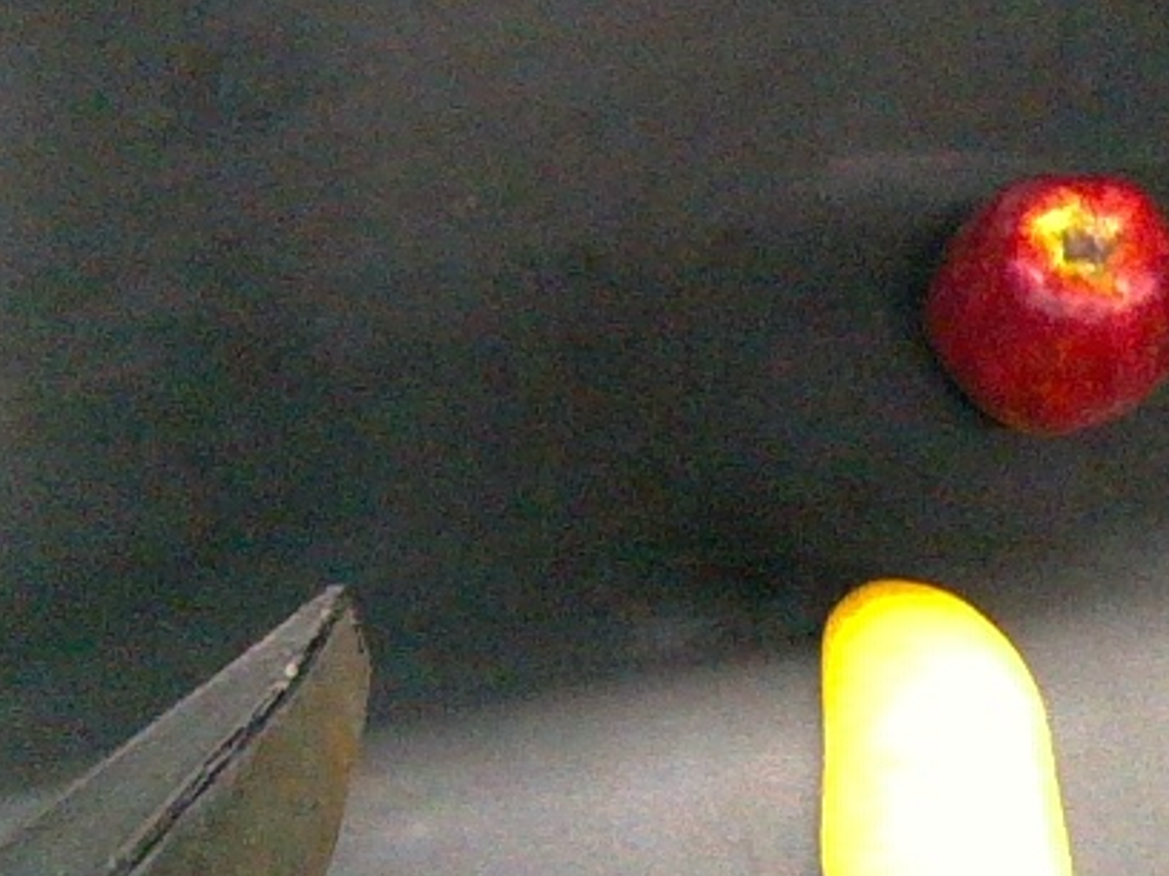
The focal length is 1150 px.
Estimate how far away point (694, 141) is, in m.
0.42
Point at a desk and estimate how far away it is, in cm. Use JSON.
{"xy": [508, 93], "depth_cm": 43.7}
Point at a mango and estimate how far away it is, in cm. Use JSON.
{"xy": [946, 808], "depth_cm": 27.5}
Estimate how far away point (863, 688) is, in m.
0.30
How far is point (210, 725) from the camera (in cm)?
7.8
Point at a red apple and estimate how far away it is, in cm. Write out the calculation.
Location: (1061, 299)
Edge pixels: (968, 397), (1158, 207)
Size in pixels = √((1158 - 968)² + (397 - 207)²) = 269 px
Real size ≈ 7.5 cm
Distance from the camera = focal length · real size / size in pixels = 1150 · 7.5 / 269 = 32.1 cm
